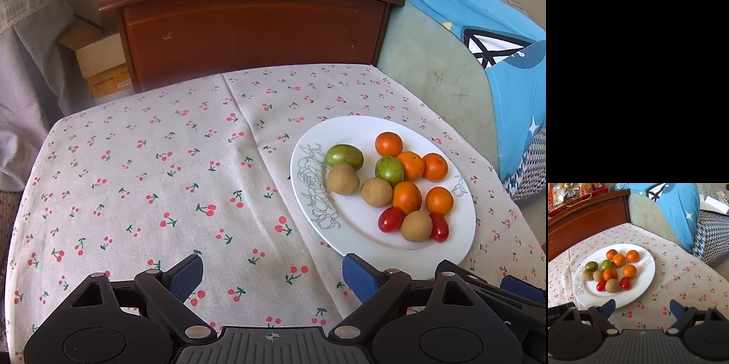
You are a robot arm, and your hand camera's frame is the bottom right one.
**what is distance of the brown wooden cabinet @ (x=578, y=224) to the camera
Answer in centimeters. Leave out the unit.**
35

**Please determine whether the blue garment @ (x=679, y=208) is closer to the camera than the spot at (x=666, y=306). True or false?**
False

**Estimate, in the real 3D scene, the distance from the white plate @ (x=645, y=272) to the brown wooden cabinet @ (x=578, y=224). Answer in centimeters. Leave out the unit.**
36

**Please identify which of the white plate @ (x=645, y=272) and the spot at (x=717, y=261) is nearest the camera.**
white plate @ (x=645, y=272)

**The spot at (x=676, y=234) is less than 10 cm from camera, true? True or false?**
False

